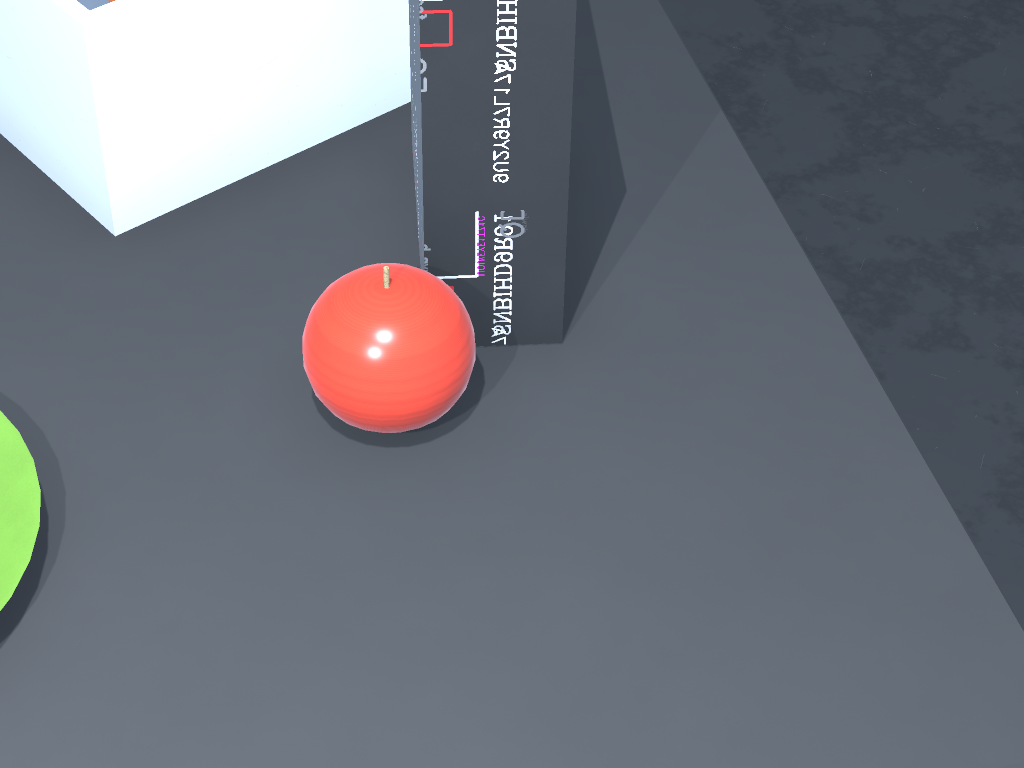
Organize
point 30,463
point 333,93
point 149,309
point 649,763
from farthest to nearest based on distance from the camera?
1. point 333,93
2. point 149,309
3. point 30,463
4. point 649,763

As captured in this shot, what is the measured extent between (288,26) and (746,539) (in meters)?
0.349

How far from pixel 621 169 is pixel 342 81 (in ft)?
0.492

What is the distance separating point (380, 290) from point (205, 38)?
18.7 centimetres

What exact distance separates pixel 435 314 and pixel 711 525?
14.6cm

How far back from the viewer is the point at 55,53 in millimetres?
926

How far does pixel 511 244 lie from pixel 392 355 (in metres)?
0.086

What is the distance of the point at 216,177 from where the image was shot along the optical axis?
99.3 cm

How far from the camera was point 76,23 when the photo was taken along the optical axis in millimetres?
892

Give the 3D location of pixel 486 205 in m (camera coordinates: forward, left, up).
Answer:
(0.857, 0.011, 0.077)

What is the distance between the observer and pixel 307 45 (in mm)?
986

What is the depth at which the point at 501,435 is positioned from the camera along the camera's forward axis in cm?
86.9

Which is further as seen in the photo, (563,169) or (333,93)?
(333,93)

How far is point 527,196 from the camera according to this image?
0.855m

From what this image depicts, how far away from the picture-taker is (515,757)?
74.1 cm

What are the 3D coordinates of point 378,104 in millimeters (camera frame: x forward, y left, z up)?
(1042, 70, 147)

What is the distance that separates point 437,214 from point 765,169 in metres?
1.635

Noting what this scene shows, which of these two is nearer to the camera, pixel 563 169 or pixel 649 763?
pixel 649 763

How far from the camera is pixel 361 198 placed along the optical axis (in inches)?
39.13

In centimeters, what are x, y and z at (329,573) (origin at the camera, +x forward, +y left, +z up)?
(80.8, 7.4, -7.7)

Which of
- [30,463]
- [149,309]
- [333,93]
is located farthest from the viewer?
[333,93]

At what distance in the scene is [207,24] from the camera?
0.935 metres

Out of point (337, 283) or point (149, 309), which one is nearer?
point (337, 283)
